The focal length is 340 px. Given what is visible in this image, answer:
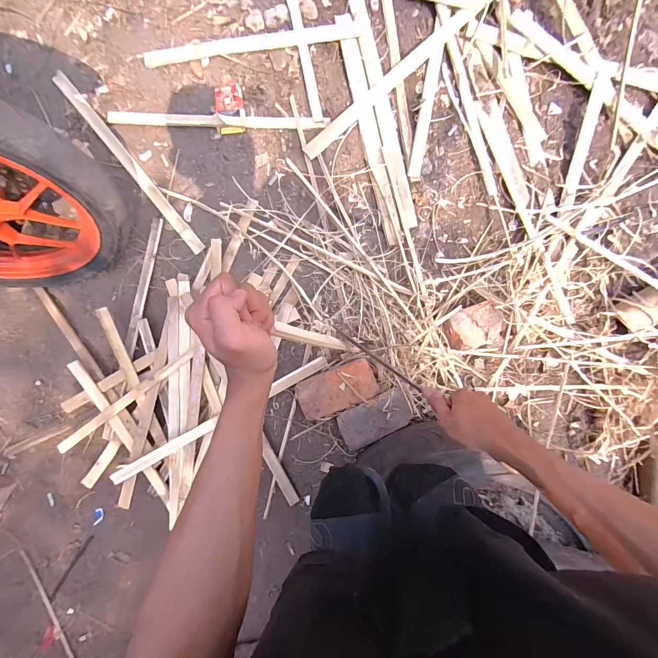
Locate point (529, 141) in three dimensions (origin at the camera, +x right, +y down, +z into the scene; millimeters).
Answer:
(455, -425, 767)

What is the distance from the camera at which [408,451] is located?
620 mm

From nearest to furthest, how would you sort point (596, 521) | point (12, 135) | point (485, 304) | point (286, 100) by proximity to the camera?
point (596, 521), point (12, 135), point (485, 304), point (286, 100)

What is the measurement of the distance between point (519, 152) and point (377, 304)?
47.4 cm

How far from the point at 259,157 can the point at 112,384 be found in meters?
0.629

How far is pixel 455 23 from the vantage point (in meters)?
0.761

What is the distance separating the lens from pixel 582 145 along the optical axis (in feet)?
2.444

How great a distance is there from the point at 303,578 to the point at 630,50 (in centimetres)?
115.9

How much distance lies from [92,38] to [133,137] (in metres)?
0.262

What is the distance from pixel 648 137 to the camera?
732 millimetres

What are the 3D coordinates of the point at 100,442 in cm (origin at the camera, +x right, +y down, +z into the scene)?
(-54.8, 27.3, 81.1)

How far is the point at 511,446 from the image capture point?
416mm

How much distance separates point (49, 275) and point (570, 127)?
1228 mm

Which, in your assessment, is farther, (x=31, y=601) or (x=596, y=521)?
(x=31, y=601)

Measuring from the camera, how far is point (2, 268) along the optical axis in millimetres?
738

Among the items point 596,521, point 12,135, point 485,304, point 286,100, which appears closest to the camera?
point 596,521

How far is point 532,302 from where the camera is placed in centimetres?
73.2

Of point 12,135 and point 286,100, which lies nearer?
point 12,135

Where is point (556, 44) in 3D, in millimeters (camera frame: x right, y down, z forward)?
(491, -613, 728)

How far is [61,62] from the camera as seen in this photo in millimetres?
829

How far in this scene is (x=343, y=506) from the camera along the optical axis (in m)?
0.484

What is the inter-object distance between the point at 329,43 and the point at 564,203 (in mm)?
651

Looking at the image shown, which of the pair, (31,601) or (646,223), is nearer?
(646,223)
